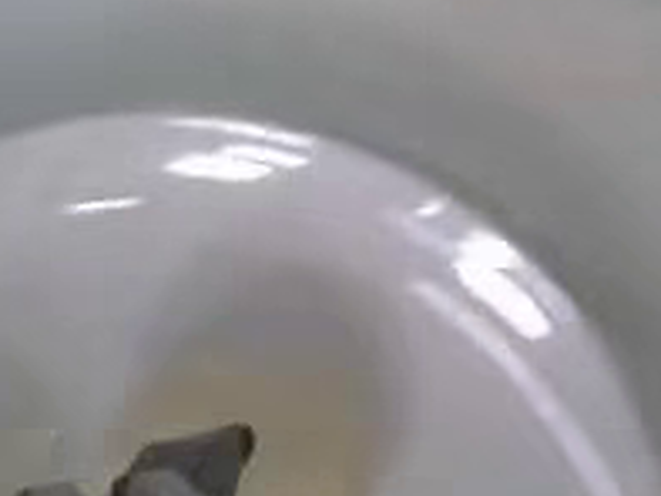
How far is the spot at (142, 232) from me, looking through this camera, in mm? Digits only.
351
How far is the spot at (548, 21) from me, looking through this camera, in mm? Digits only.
371
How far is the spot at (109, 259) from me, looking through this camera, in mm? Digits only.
352
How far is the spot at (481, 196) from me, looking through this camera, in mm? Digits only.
368
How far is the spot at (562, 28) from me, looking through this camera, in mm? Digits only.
371
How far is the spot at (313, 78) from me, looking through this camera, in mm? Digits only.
369
